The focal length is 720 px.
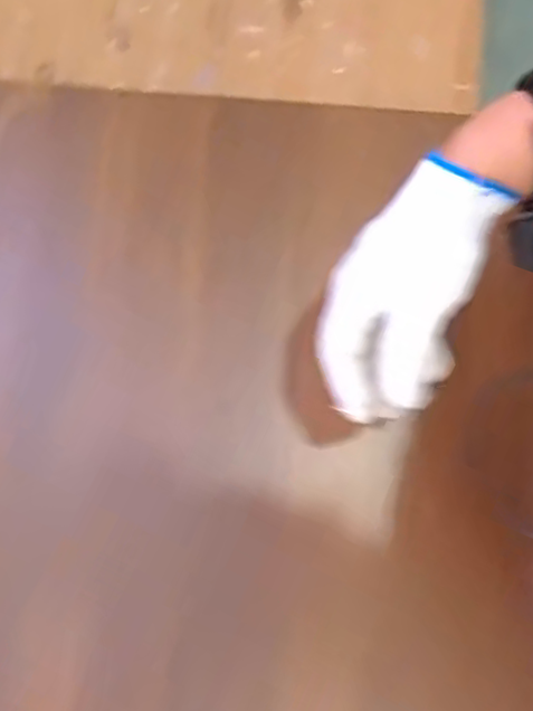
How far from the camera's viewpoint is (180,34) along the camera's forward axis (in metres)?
0.63

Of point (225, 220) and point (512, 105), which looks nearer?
point (512, 105)

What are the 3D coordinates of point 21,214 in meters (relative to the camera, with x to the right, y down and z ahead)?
(-0.188, -0.107, 0.552)

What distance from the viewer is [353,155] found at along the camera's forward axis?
0.60 m

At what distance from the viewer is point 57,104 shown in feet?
1.94

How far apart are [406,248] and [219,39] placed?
0.33 m

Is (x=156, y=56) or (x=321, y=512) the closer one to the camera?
(x=321, y=512)

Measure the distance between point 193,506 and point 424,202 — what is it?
11.78 inches

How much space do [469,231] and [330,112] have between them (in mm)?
263

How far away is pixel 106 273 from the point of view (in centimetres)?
56.1

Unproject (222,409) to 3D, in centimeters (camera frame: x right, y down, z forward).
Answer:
(-3.5, 4.3, 56.2)

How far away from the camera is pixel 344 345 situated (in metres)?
0.43

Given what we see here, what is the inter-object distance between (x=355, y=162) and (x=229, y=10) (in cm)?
17.7

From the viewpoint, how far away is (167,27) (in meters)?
0.63

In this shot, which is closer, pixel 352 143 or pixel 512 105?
pixel 512 105

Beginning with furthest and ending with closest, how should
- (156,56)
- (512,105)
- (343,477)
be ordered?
1. (156,56)
2. (343,477)
3. (512,105)

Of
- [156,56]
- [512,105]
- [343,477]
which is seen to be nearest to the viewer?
[512,105]

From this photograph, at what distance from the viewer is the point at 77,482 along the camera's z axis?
556mm

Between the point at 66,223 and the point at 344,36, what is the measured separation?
0.29m

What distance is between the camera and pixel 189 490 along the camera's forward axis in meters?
0.56

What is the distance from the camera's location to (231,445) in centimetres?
56.4

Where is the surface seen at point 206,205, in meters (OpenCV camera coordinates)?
(-0.050, -0.119, 0.586)

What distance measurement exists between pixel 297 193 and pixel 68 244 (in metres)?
0.19
